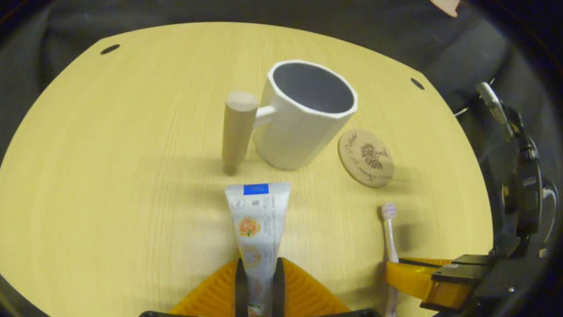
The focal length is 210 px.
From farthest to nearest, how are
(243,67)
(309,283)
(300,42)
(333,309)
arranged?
(300,42) → (243,67) → (309,283) → (333,309)

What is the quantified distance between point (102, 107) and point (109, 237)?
0.841 feet

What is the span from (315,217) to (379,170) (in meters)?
0.132

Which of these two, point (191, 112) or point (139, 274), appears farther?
point (191, 112)

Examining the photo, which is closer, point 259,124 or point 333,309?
point 333,309

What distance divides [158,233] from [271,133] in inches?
6.66

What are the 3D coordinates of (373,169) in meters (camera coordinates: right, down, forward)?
(0.135, 0.014, 0.275)

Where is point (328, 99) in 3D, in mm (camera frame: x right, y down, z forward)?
(54, -76, 218)

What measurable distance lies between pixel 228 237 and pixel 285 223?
0.064 metres

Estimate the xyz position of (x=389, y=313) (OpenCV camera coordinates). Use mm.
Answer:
(152, 217, 159)

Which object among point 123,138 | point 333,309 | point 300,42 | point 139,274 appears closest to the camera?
point 333,309

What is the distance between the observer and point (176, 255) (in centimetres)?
16.6

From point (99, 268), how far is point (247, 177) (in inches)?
8.90

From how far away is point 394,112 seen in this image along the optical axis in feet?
1.250

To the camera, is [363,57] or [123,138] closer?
[123,138]

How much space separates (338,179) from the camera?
258mm

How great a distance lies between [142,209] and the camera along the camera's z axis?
0.181 metres

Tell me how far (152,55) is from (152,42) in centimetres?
10.2

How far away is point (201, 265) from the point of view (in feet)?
0.549

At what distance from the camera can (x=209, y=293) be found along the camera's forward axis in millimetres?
85

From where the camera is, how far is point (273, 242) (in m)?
0.124

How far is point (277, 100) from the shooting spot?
16.6 cm

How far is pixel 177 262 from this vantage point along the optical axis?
6.39 inches
